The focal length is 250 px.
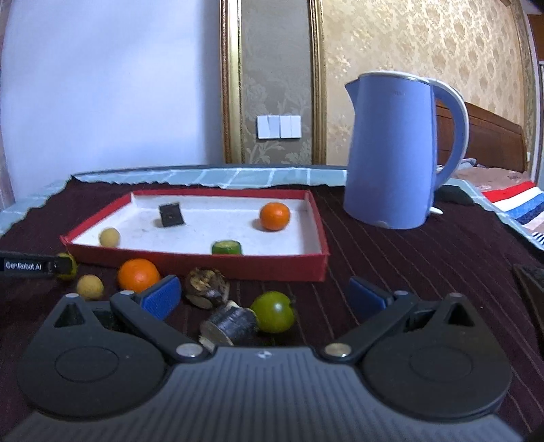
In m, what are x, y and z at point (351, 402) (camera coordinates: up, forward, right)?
(-0.037, 0.038, 0.018)

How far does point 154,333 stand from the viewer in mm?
63

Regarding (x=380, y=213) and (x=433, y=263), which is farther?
(x=380, y=213)

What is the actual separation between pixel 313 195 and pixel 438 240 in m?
0.238

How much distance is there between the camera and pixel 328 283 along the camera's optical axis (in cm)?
24.0

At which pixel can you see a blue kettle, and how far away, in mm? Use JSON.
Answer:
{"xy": [394, 153], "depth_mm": 312}

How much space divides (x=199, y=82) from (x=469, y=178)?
1.287m

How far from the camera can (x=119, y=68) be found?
0.825m

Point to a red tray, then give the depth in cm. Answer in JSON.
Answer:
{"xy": [204, 262], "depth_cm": 23.4}

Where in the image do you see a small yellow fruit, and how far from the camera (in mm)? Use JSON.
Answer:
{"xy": [89, 287], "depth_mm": 201}

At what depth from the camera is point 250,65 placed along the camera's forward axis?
840 mm

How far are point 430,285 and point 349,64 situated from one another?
104.3cm

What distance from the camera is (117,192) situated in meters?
0.531

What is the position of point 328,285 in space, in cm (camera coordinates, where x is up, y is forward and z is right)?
(-6.7, 23.6, 6.3)

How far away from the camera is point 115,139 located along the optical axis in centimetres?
94.2

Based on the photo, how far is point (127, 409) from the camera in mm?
33

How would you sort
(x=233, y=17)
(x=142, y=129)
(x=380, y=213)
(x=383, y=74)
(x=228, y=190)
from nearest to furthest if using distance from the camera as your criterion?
(x=383, y=74) < (x=380, y=213) < (x=228, y=190) < (x=233, y=17) < (x=142, y=129)

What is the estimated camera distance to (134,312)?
0.073 m

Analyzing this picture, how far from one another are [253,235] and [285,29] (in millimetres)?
897

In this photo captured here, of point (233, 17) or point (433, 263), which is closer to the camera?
point (433, 263)
